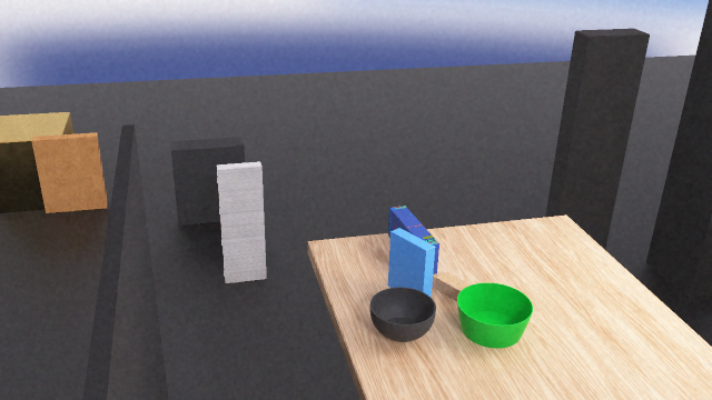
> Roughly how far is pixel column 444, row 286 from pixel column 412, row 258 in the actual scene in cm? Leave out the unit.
9.1
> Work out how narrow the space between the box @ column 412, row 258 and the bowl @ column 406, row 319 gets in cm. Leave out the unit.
2.6
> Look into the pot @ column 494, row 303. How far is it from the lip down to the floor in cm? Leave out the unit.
4.8
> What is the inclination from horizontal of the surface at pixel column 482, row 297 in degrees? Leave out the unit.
77
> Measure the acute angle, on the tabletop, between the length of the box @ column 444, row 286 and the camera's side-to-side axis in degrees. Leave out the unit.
48
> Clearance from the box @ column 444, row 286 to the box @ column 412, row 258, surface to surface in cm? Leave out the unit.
3.5
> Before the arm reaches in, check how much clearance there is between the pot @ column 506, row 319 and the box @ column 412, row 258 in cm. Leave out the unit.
5.7
